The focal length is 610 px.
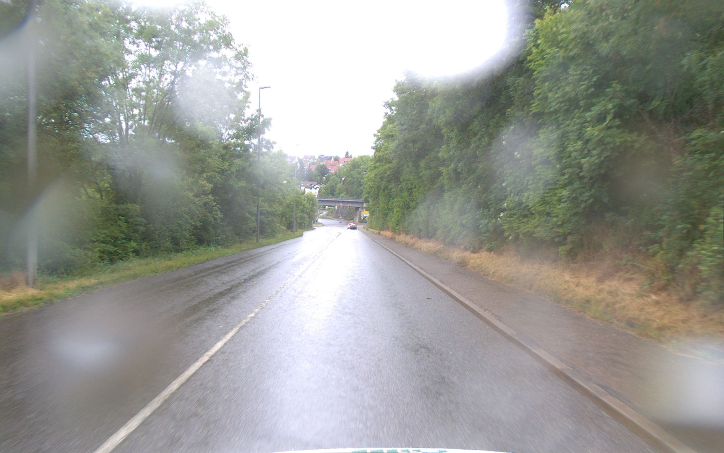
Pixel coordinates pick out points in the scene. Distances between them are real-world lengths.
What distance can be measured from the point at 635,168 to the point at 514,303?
12.0ft

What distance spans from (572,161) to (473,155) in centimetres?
1342

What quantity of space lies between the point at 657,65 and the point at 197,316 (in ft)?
34.3

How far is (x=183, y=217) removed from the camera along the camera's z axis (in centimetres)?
2753

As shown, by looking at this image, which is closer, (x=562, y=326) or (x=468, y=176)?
(x=562, y=326)

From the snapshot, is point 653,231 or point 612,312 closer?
point 612,312

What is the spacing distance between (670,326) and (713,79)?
11.6 feet

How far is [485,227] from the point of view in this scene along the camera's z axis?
2190 centimetres

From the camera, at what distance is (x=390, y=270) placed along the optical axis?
781 inches

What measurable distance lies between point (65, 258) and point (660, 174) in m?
14.6

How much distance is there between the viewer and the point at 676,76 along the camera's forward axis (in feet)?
39.2

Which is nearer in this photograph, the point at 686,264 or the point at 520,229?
the point at 686,264

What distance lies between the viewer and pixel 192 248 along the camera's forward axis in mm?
28855

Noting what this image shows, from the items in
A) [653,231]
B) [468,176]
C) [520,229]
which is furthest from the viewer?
[468,176]

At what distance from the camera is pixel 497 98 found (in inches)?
893

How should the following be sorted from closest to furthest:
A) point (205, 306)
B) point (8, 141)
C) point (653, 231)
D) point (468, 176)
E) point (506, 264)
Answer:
point (205, 306)
point (653, 231)
point (8, 141)
point (506, 264)
point (468, 176)

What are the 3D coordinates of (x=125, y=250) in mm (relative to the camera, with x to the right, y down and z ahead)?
(-8607, 932, 21585)

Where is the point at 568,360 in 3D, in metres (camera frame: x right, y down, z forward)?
(2.20, 1.44, 6.66)

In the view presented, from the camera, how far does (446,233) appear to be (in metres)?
32.8

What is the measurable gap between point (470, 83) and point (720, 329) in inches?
583

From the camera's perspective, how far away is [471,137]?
2847 cm

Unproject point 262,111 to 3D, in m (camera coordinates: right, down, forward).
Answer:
(-6.64, -6.67, 38.32)

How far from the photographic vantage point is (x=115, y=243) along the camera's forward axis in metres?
21.9
